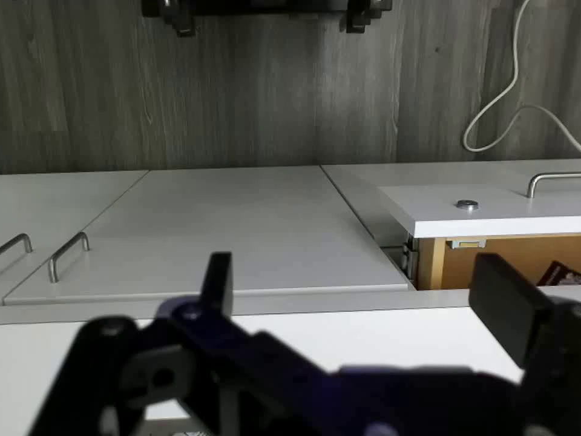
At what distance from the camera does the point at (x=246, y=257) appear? 551 millimetres
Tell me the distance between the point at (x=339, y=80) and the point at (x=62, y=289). 913 millimetres
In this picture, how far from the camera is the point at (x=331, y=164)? 1230 millimetres
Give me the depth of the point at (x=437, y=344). 457 millimetres
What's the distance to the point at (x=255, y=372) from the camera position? 86 millimetres
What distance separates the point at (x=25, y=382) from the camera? 420 millimetres
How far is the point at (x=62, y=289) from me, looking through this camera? 463 millimetres
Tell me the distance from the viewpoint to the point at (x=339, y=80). 1173 millimetres
